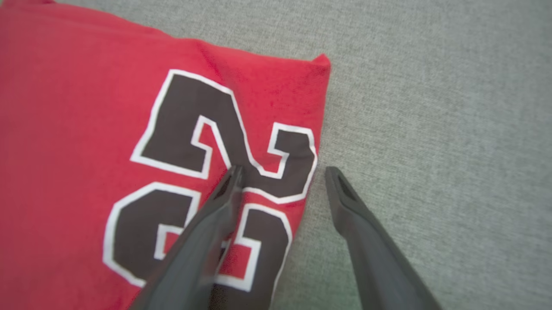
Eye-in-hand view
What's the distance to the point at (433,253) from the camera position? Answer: That's 9.4 centimetres.
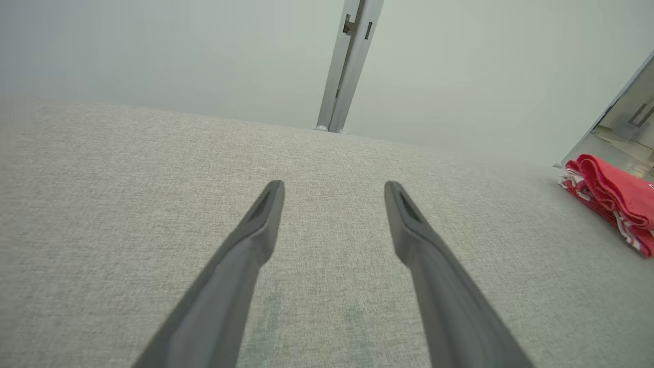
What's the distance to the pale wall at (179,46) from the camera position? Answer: That's 48.6 centimetres.
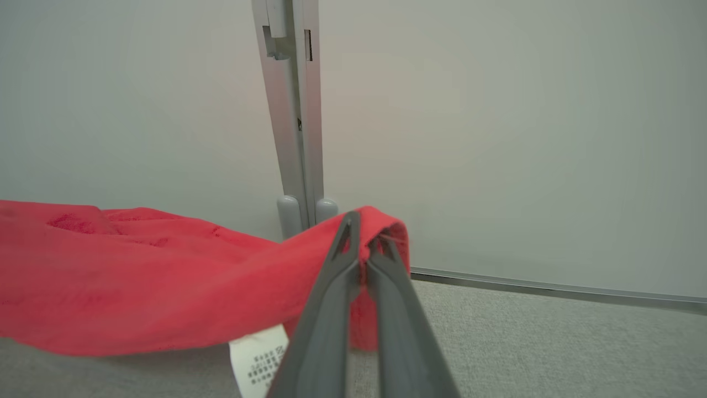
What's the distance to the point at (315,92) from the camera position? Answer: That's 38.4 centimetres.
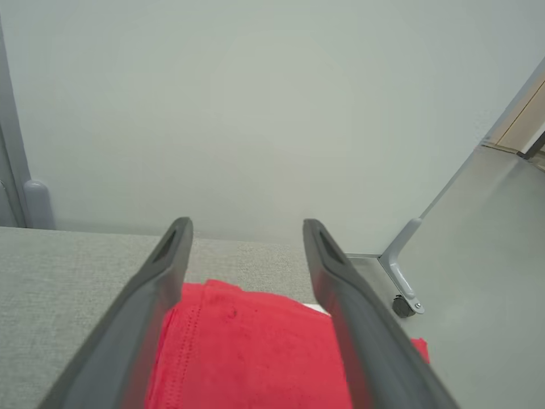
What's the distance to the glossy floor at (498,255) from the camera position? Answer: That's 138.9 centimetres.
